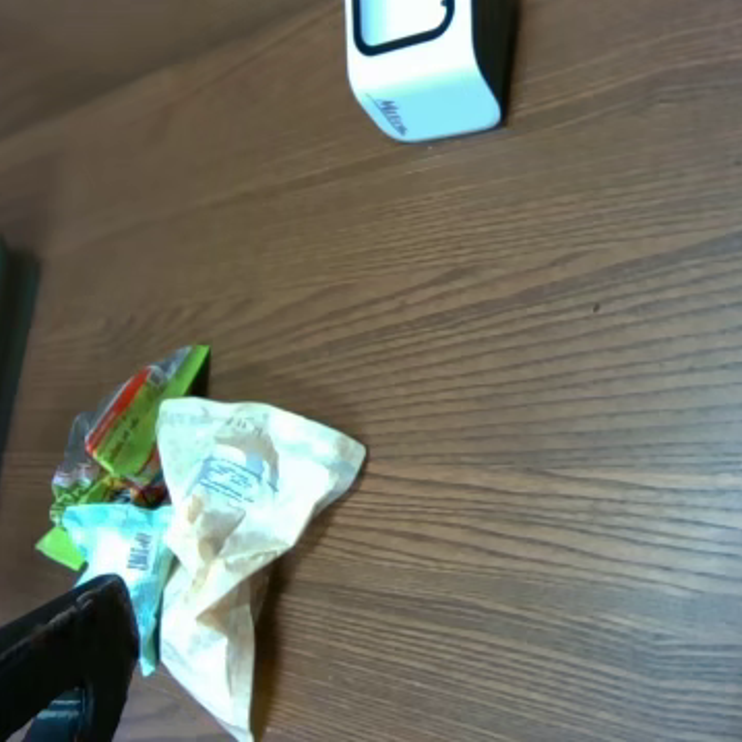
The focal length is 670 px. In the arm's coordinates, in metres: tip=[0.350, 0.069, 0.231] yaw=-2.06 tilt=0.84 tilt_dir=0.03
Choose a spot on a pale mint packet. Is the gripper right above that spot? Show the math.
Pale mint packet: at (118, 532)
Spot straight below the gripper: (718, 574)
Offset right in the image ≈ -0.352 m
Offset up in the image ≈ 0.019 m
Image right, in the arm's axes = (cos(yaw), sin(yaw)) = (cos(-2.06), sin(-2.06)) = (-0.470, -0.883)
Image up, in the arm's axes = (-sin(yaw), cos(yaw)) = (0.883, -0.470)
Move = offset right × image right + offset up × image up = -0.352 × (-0.470, -0.883) + 0.019 × (0.883, -0.470) = (0.182, 0.302) m
Goal = tip + move = (0.350, 0.069) + (0.182, 0.302) = (0.532, 0.371) m
Distance to move = √(0.182² + 0.302²) = 0.353 m
Lined up (within 0.02 m)? 0.353 ≥ 0.02, so no
